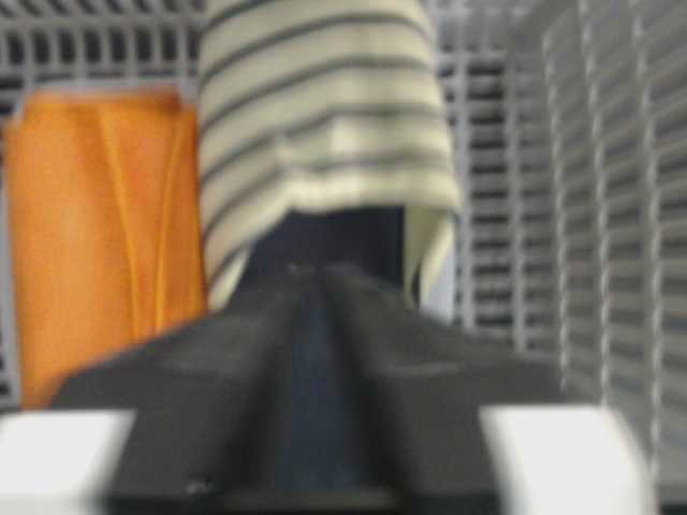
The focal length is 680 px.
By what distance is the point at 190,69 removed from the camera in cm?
37.1

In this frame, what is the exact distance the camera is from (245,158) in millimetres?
256

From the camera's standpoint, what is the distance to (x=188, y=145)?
0.313m

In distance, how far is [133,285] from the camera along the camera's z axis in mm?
311

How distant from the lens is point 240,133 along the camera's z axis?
259 millimetres

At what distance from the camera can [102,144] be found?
304 mm

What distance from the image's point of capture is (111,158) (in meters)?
0.306

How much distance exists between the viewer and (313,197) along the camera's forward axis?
0.244 m
